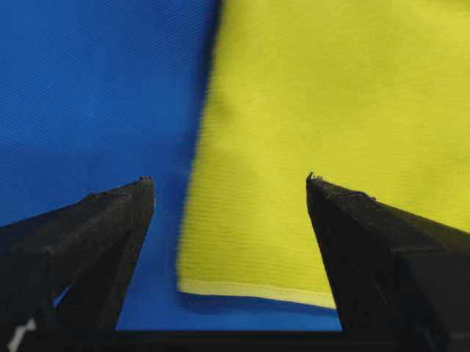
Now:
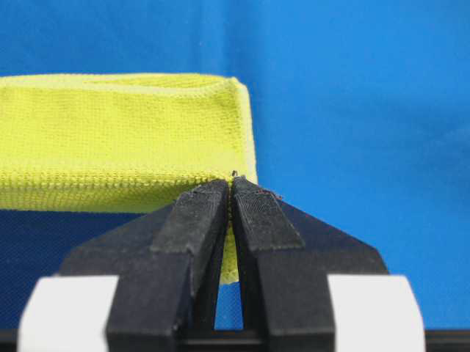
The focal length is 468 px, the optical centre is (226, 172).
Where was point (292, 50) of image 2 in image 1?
out of view
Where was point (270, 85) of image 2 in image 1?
out of view
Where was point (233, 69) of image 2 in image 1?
out of view
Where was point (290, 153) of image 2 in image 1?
out of view
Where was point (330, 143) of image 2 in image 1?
out of view
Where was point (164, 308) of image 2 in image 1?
on the gripper
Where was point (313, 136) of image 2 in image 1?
out of view
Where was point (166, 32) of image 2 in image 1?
out of view
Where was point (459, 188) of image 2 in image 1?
out of view
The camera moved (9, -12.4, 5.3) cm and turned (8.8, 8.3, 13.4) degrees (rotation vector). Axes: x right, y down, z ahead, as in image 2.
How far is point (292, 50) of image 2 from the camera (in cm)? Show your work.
Same point in image 1: out of view, so can't triangulate
Estimated depth ≈ 23.1 cm
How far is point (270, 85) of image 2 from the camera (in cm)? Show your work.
Same point in image 1: out of view, so can't triangulate
Estimated depth ≈ 22.3 cm
